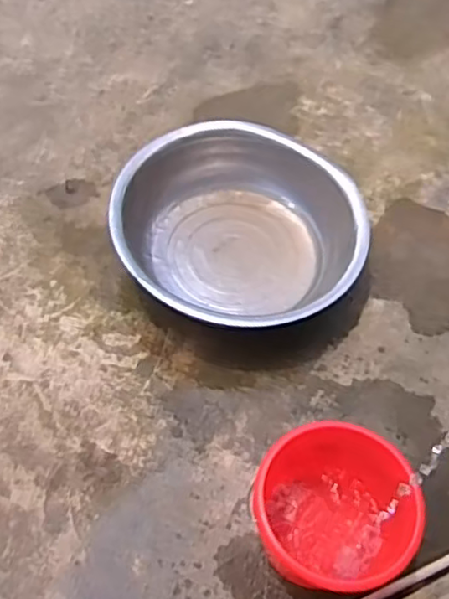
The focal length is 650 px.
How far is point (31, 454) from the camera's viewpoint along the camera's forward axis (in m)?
1.422

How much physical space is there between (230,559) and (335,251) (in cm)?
80.6

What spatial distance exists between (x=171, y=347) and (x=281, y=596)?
631mm

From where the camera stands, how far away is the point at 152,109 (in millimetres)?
2004

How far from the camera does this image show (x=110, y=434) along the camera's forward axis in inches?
57.80

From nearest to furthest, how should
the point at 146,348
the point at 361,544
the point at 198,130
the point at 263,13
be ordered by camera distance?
the point at 361,544 → the point at 146,348 → the point at 198,130 → the point at 263,13

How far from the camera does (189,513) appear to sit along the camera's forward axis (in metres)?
1.381

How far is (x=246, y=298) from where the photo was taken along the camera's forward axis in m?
1.697

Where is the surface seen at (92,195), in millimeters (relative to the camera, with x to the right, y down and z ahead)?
(-373, -292, 1831)

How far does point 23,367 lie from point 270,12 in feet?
4.872

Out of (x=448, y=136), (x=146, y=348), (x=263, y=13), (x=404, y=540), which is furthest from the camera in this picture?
(x=263, y=13)

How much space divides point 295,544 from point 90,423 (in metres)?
0.538

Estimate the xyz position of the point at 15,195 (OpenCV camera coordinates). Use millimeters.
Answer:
(-587, -290, 1809)

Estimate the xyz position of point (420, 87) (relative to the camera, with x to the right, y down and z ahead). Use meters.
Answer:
(0.612, -0.662, 2.121)

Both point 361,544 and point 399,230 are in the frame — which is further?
point 399,230

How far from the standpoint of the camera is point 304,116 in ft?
6.760

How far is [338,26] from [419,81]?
35.5 cm

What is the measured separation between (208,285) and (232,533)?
643 millimetres

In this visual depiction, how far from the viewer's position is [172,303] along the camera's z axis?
155.6cm

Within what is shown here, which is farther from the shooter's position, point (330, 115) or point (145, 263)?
point (330, 115)

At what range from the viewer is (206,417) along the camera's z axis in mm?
1512

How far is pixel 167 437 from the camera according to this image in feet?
4.779

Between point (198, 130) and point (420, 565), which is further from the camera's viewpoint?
point (198, 130)
